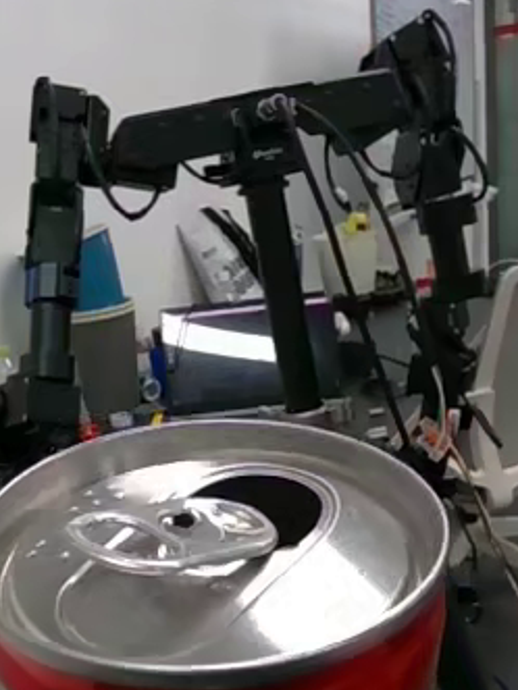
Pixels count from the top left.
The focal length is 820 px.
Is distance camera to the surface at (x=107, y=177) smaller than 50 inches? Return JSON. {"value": true}
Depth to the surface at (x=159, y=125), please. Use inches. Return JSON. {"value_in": 24.0}
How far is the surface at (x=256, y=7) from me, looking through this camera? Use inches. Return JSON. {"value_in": 111.3}
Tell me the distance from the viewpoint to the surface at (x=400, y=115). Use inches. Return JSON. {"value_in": 25.8}
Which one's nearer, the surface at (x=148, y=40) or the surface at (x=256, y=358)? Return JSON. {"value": "surface at (x=256, y=358)"}
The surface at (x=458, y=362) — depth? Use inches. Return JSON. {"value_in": 27.8}
